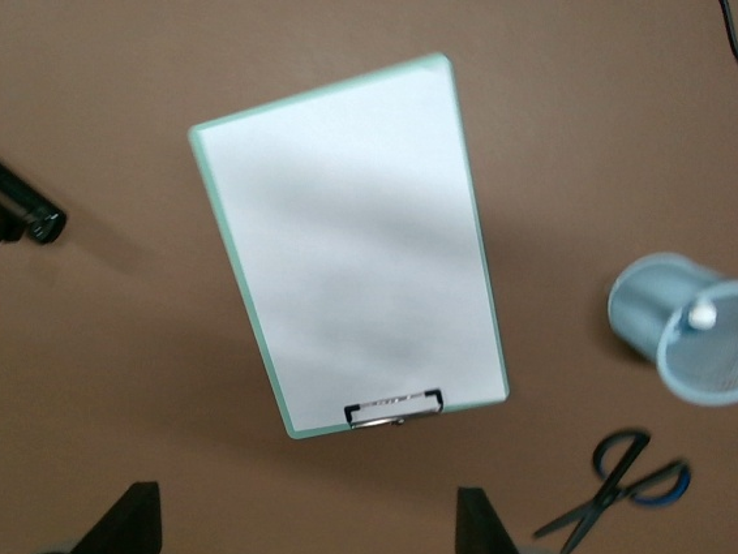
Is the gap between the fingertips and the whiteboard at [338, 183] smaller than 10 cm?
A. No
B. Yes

A.

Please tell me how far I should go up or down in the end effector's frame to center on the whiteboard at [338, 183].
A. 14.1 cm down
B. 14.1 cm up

B.

